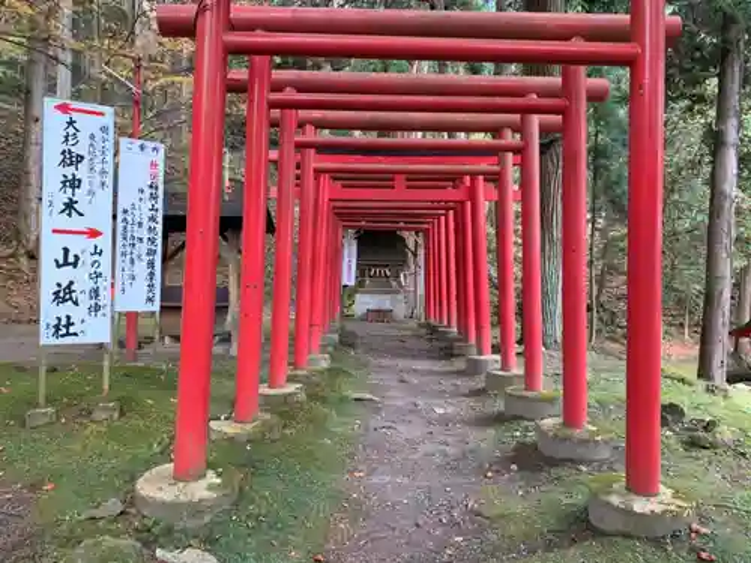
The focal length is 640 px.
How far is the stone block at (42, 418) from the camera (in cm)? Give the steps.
Edge pixels: (24, 421), (56, 412)
Physical size ~ 26.2 cm
Size in pixels = sqrt((56 - 24)**2 + (421 - 412)**2) = 33 px
Distance from the camera = focal length * physical size / size in pixels = 640 * 26.2 / 33 = 508.1 cm
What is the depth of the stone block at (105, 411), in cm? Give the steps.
Edge pixels: (91, 412), (120, 411)
Physical size ~ 24.1 cm
Size in pixels = sqrt((120 - 91)**2 + (412 - 411)**2) = 29 px
Distance from the camera = focal length * physical size / size in pixels = 640 * 24.1 / 29 = 531.9 cm
